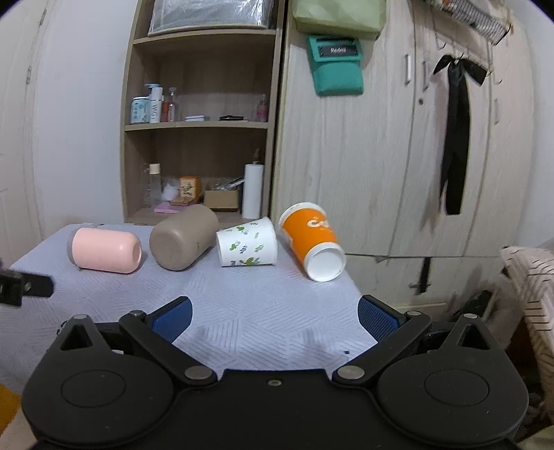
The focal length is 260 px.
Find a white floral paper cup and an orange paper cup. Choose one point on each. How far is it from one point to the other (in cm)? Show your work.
White floral paper cup: pixel (248, 246), depth: about 36.2 cm
Orange paper cup: pixel (312, 239), depth: about 36.8 cm
Difference in the image plane: about 9.2 cm
Depth difference = 36.8 - 36.2 = 0.6 cm
Distance = sqrt(difference in the image plane^2 + depth difference^2) = sqrt(9.2^2 + 0.6^2) = 9.2 cm
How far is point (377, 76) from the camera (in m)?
0.568
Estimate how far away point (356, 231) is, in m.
0.743
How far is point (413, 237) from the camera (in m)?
0.760
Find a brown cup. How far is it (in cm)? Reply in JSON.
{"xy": [184, 241], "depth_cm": 32.8}
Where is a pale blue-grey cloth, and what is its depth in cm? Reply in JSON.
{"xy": [242, 305], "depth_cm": 30.0}
